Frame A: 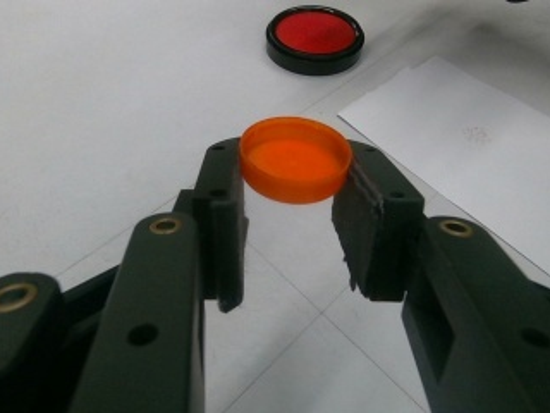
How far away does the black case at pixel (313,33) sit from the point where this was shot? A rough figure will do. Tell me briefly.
It's roughly 261 millimeters from the lens.
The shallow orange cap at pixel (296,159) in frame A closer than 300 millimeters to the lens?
Yes.
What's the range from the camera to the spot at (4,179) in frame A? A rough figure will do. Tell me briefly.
193 millimeters.
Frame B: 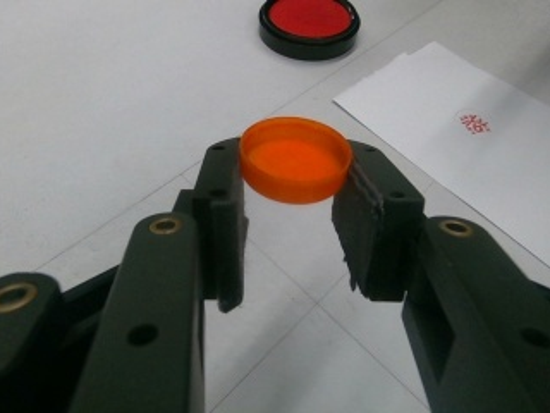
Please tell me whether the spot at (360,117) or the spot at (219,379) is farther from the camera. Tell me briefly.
The spot at (360,117) is more distant.
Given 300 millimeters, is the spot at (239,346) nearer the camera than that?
Yes.
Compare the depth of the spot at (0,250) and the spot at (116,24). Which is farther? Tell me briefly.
The spot at (116,24) is deeper.
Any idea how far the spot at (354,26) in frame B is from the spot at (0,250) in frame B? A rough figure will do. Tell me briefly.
They're about 239 millimeters apart.
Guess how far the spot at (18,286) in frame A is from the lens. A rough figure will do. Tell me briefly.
61 millimeters or so.
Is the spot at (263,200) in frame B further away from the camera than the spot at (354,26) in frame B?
No.
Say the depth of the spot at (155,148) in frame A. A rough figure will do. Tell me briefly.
Maybe 210 millimeters.
